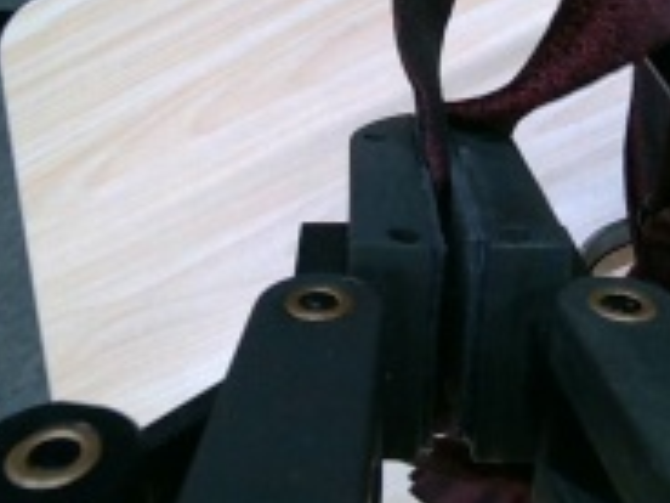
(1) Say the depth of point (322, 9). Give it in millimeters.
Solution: 319 millimeters
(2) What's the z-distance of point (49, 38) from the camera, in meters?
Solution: 0.36 meters
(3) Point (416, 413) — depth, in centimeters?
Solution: 9 centimeters
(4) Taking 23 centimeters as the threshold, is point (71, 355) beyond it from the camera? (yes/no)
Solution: Yes
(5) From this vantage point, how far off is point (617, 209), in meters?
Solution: 0.26 meters
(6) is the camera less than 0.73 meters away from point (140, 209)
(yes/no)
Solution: Yes
